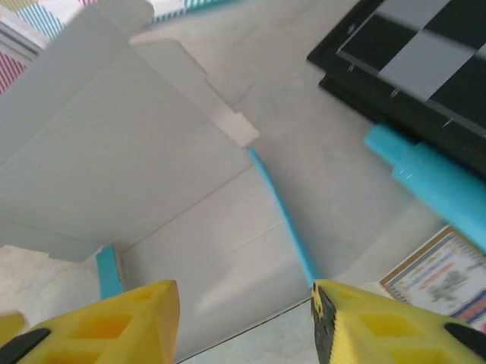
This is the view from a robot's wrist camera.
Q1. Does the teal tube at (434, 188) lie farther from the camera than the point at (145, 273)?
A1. No.

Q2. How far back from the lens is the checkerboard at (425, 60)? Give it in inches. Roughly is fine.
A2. 8 inches.

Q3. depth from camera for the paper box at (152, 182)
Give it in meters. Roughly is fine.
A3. 0.27 meters.

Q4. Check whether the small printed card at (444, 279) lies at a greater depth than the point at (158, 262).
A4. No.

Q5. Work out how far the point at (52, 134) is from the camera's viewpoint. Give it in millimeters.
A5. 195 millimeters.

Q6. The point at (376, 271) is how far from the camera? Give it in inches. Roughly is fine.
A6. 8 inches.

